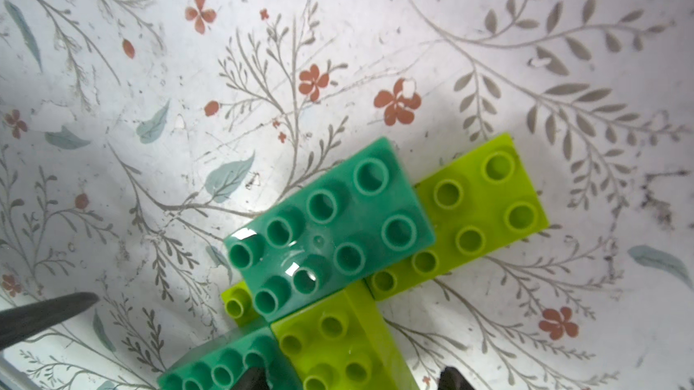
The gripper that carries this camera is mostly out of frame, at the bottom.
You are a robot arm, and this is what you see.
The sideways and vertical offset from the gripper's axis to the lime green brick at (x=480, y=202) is 4 cm right and 6 cm up.
